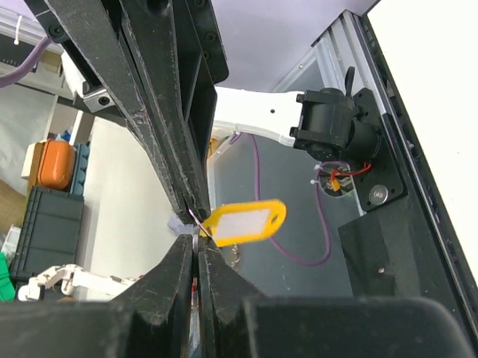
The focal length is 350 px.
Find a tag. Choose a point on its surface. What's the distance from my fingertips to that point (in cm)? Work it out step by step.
Where the fingertips would meet: at (195, 240), depth ≈ 14.9 cm
Tag: at (244, 222), depth ≈ 14.7 cm
Forward = object depth - fingertip depth = 14.7 - 14.9 = -0.2 cm
Right of the fingertips ≈ 2.1 cm
Down from the fingertips ≈ -0.8 cm
Distance = sqrt(forward^2 + right^2 + down^2) = sqrt((-0.2)^2 + 2.1^2 + (-0.8)^2) = 2.3 cm
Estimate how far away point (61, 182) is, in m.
2.457
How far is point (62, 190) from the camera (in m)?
2.494
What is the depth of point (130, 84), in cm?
13.0
